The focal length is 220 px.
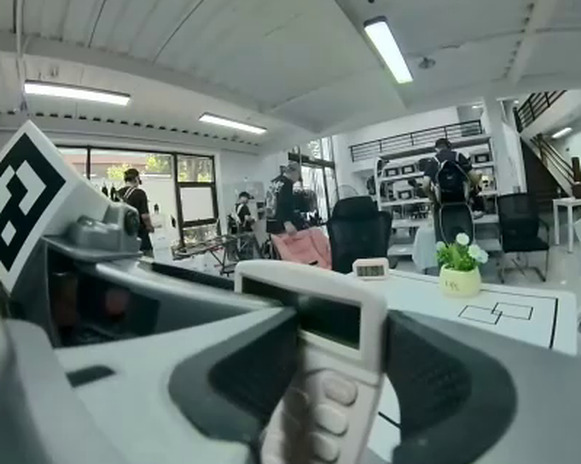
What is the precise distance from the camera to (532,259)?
1.766 m

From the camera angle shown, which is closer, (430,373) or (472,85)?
(430,373)

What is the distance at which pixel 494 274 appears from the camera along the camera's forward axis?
1896 mm

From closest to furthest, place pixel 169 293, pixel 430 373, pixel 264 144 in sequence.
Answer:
1. pixel 430 373
2. pixel 169 293
3. pixel 264 144

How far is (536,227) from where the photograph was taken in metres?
1.484

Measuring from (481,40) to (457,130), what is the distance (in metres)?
2.095

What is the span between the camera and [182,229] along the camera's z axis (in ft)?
14.851

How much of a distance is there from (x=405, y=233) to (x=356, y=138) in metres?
2.314

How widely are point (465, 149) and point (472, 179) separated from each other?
150.7cm

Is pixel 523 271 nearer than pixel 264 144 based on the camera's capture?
Yes

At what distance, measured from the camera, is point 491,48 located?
4.681 ft

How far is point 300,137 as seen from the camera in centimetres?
446.1

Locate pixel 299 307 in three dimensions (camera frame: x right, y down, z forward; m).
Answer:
(0.003, 0.035, 0.101)

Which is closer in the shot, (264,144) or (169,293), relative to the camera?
(169,293)

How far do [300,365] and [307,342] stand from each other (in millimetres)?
16

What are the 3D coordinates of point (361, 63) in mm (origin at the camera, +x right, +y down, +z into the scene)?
(773, -2057, 2115)

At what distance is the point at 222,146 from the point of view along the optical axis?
4789mm

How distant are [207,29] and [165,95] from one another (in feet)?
4.497

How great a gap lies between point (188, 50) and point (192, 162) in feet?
9.500

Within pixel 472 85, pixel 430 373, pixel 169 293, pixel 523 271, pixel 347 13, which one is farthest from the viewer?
pixel 472 85

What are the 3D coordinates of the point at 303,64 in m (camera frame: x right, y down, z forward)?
(0.065, -1.993, 2.220)

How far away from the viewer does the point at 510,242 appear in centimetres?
160.0

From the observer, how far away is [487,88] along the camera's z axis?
219.0cm
